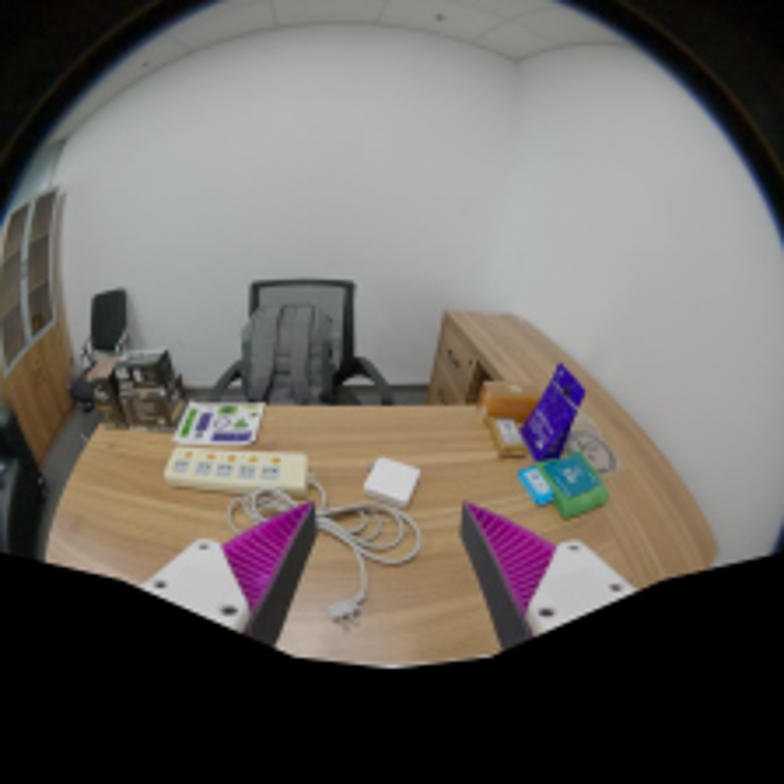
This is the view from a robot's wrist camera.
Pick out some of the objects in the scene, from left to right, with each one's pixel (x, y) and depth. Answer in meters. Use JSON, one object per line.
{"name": "brown cardboard box", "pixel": [152, 407], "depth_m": 0.480}
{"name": "sticker sheet", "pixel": [201, 421], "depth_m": 0.572}
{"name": "beige power strip", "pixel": [225, 470], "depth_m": 0.443}
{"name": "gray backpack", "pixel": [285, 348], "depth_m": 0.980}
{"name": "black office chair", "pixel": [334, 299], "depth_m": 1.116}
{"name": "white square box", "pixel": [390, 481], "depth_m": 0.494}
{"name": "wooden cabinet", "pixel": [460, 369], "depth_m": 1.232}
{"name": "brown cardboard box", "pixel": [505, 400], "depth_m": 0.668}
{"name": "brown cardboard box", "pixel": [509, 442], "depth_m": 0.596}
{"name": "small blue box", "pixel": [533, 481], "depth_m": 0.524}
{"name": "purple box", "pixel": [544, 432], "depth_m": 0.591}
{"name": "green box", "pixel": [575, 484], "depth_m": 0.508}

